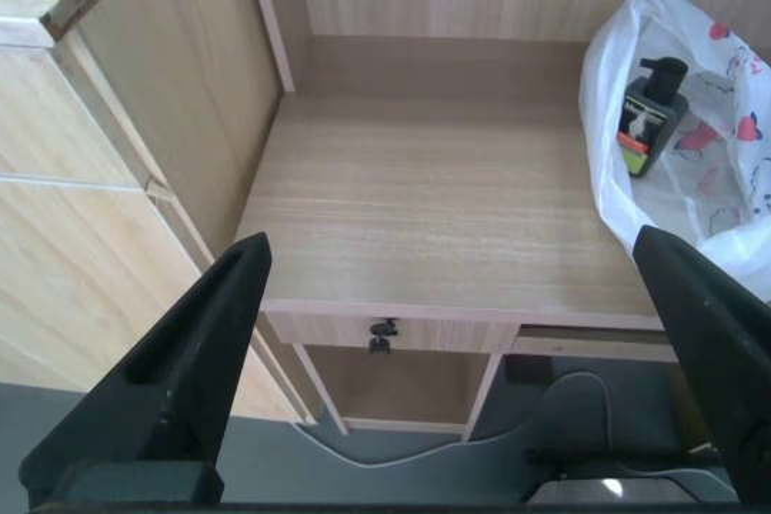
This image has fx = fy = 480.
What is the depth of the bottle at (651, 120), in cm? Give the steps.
Actual size ≈ 13.5 cm
Edges: (640, 176), (665, 58)
Size in the image = √((665 - 640)² + (176 - 58)²) = 121 px
Distance = focal length · actual size / size in the image = 480 · 13.5 / 121 = 53.6 cm
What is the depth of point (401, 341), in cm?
58.4
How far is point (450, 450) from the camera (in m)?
1.077
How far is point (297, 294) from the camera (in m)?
0.480
